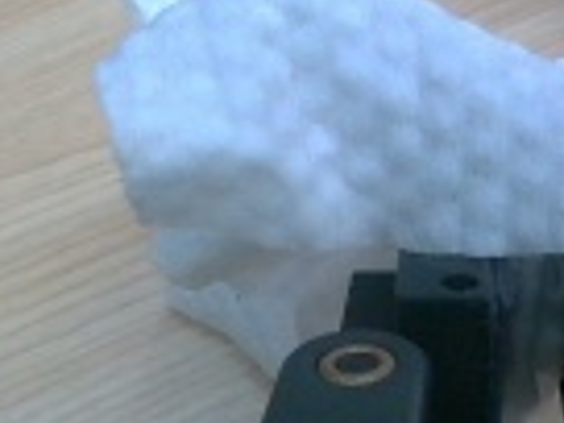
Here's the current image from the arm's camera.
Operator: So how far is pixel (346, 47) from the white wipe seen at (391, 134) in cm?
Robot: Somewhere around 1.0cm.
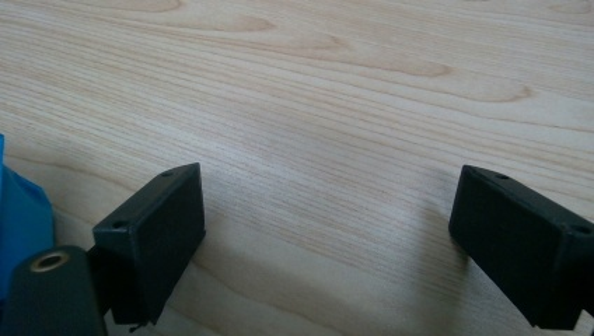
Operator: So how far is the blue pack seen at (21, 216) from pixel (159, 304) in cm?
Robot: Somewhere around 4.7cm.
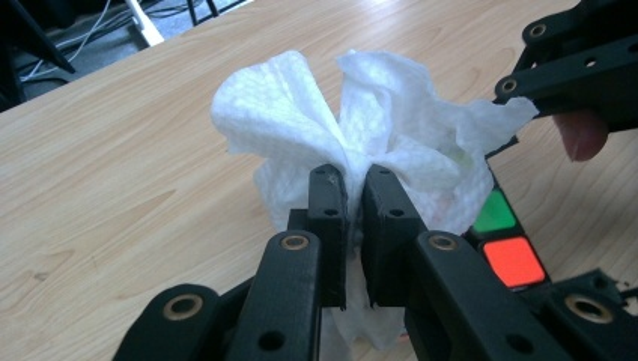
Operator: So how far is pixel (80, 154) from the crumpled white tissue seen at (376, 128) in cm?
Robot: Somewhere around 26.3cm.
